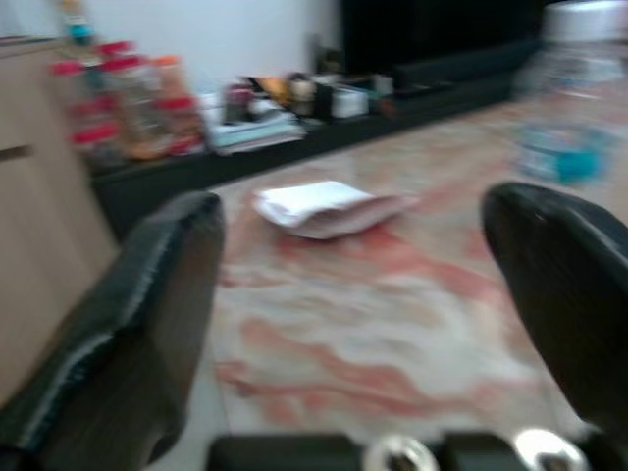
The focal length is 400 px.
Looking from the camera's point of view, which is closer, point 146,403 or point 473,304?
point 146,403

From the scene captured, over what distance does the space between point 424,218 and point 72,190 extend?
896mm

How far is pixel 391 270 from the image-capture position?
0.253 meters

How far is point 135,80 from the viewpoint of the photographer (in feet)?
3.302

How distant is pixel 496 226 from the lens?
9.4 centimetres

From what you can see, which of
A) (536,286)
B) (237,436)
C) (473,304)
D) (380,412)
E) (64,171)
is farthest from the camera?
(64,171)

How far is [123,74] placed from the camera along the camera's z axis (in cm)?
100.4

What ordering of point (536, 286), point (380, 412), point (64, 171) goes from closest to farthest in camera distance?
1. point (536, 286)
2. point (380, 412)
3. point (64, 171)

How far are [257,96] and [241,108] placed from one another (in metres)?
0.066

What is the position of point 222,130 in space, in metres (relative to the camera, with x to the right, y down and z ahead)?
(-0.244, -0.280, 1.051)

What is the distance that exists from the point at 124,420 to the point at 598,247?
84 mm

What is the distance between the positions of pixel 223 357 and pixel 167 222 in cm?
15.6

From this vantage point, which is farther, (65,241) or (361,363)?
(65,241)

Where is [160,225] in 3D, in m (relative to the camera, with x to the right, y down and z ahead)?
(-0.028, -0.002, 0.073)

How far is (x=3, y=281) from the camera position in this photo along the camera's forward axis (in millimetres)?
919

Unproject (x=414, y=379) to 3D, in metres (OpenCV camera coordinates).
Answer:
(0.046, 0.066, 0.179)

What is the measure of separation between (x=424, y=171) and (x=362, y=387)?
25.5cm

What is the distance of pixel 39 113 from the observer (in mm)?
876

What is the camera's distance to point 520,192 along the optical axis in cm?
8.5

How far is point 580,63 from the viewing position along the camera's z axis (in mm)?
209

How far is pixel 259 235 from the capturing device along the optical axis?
0.328 m

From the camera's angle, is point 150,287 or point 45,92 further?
point 45,92

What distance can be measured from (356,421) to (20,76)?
103.1cm
